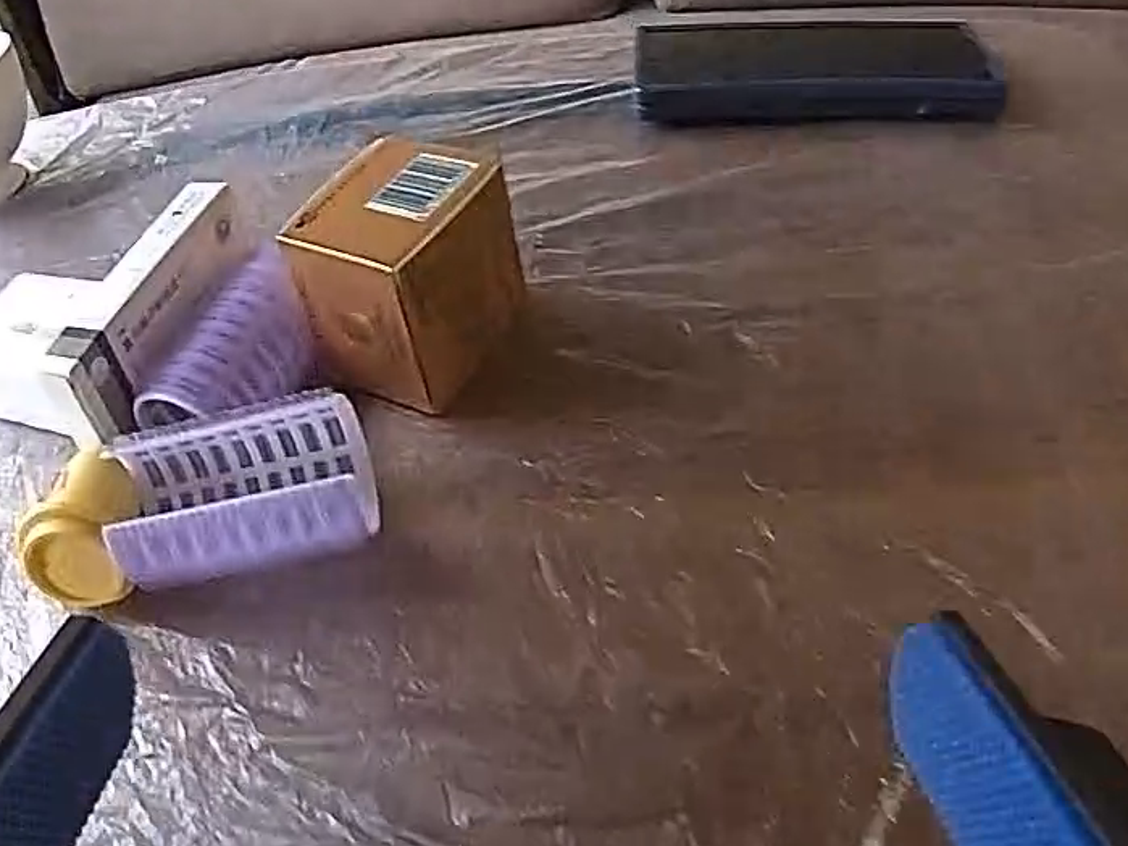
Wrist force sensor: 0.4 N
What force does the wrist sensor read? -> 0.4 N
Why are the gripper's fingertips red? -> They aren't red; the gripper's fingertips are blue.
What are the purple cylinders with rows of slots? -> They look like plastic hair rollers.
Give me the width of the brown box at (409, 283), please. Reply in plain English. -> Close to 6.8 cm.
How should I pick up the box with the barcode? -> Grip it gently by two opposite sides so the cardboard isn't crushed.
